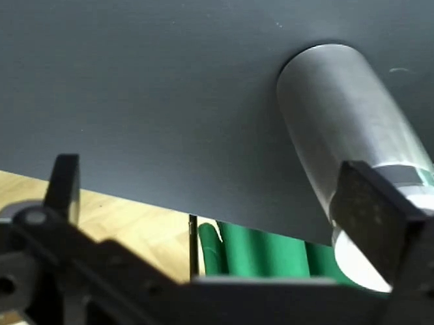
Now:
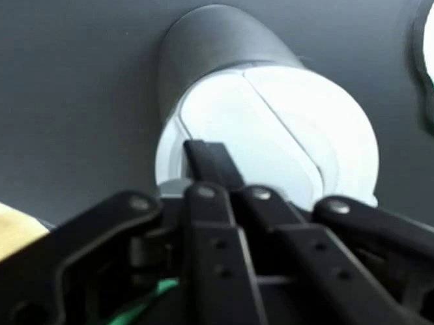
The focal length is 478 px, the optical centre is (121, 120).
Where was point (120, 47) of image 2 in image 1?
[241, 86]
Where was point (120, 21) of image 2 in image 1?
[240, 68]
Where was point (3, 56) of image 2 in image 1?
[148, 108]
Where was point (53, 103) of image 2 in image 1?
[192, 134]
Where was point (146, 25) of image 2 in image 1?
[261, 67]
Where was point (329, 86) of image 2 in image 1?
out of view
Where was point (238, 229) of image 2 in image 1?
on the gripper
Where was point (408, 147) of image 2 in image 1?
out of view
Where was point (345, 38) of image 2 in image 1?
out of view
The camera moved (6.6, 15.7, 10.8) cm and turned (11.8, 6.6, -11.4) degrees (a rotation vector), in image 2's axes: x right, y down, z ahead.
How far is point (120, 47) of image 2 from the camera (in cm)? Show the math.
In image 1: (241, 86)
Lens distortion: small
Without the rotation = (241, 86) rotated by (-11.8, -6.6, 11.4) degrees = (180, 203)
Parallax in y = 203 − 47 = 156 px
Pixels from centre = 203 − 120 = 83 px
Depth = (focal length × move down − pixels from centre × move ahead) ÷ parallax = (478 × 15.7 − 83 × 10.8) ÷ 156 = (7504.6 − 896.4) ÷ 156 = 6608.2 ÷ 156 = 42.4 cm
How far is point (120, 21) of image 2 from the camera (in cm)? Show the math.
In image 1: (240, 68)
Lens distortion: small
Without the rotation = (240, 68) rotated by (-11.8, -6.6, 11.4) degrees = (181, 185)
Parallax in y = 185 − 21 = 164 px
Pixels from centre = 185 − 120 = 65 px
Depth = (focal length × move down − pixels from centre × move ahead) ÷ parallax = (478 × 15.7 − 65 × 10.8) ÷ 164 = (7504.6 − 702) ÷ 164 = 6802.6 ÷ 164 = 41.5 cm
